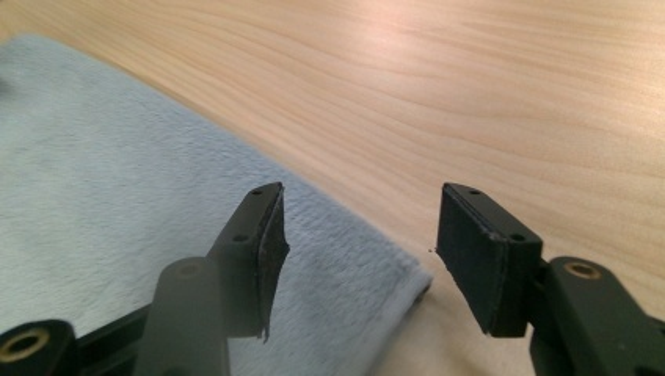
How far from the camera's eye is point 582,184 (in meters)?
0.14

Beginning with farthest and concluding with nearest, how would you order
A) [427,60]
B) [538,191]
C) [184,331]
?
[427,60], [538,191], [184,331]

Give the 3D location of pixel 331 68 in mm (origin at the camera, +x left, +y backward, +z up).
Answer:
(0, -205, 72)

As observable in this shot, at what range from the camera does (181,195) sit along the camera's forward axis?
0.565 feet

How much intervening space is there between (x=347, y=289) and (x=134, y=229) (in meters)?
0.12

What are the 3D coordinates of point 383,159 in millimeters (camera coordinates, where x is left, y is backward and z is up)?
(-25, -163, 14)

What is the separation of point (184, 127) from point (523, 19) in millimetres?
204

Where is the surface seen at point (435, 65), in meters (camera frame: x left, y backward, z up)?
(-0.057, -0.188, 0.068)

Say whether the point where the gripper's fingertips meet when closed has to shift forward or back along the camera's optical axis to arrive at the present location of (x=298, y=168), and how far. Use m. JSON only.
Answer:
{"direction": "forward", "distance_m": 0.059}

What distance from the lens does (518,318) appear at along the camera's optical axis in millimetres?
73

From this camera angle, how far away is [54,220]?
0.587ft

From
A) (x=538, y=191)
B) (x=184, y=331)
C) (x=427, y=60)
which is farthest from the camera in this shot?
(x=427, y=60)

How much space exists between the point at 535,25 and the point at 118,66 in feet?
0.94

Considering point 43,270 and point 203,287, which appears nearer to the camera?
point 203,287

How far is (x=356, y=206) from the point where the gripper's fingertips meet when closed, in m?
0.04

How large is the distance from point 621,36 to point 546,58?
0.04 meters

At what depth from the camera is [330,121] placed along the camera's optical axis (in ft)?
0.60

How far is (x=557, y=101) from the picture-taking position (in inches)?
6.27

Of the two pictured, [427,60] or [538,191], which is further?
[427,60]

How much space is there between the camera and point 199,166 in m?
0.18

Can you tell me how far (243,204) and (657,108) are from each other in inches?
6.99

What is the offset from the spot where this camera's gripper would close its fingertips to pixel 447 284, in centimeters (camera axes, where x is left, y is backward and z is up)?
(-3.4, -1.3, -2.9)

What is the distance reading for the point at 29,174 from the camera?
0.20 metres

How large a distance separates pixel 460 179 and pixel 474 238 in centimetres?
7.5

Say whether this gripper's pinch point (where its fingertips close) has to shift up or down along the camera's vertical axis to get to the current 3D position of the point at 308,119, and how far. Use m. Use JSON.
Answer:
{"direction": "up", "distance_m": 0.044}

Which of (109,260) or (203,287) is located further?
(109,260)

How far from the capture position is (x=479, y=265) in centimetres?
7.8
